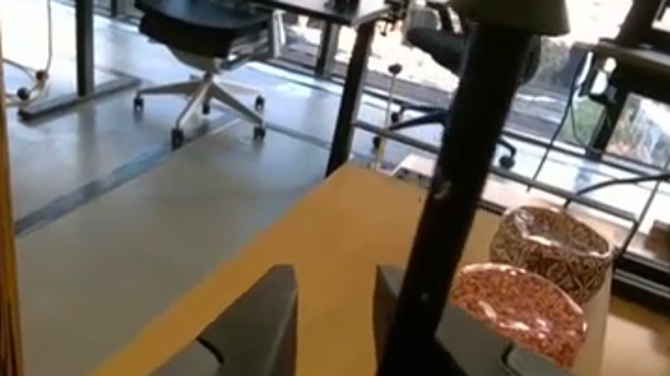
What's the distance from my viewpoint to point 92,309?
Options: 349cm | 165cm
165cm
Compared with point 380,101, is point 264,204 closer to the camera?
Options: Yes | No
Yes
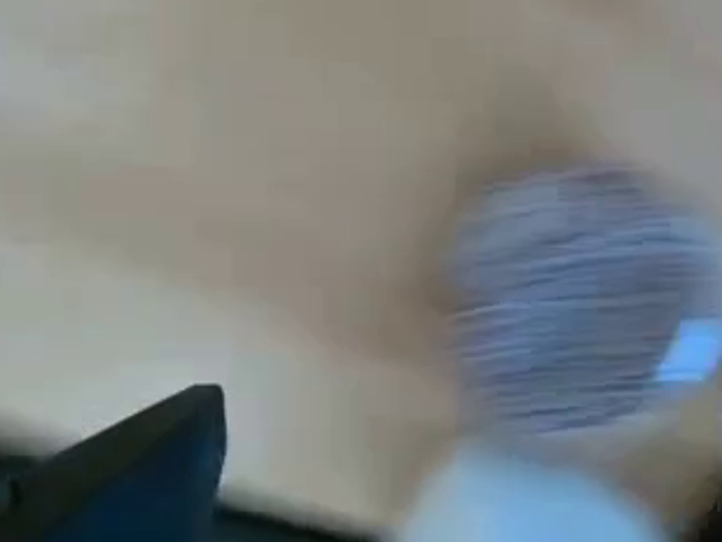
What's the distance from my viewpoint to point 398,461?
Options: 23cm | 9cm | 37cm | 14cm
23cm
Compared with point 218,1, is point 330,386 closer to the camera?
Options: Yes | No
No
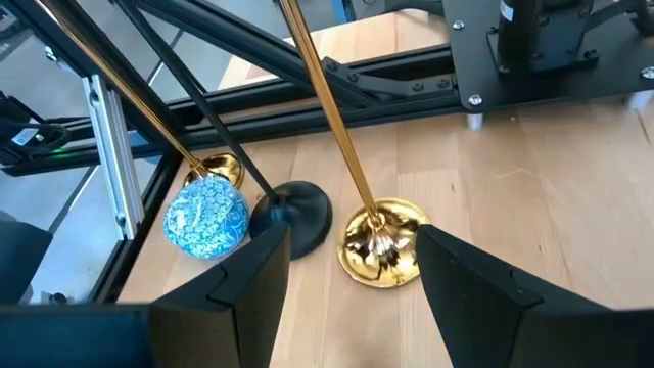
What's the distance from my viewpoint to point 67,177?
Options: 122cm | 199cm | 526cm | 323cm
199cm
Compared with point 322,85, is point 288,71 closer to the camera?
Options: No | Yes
No
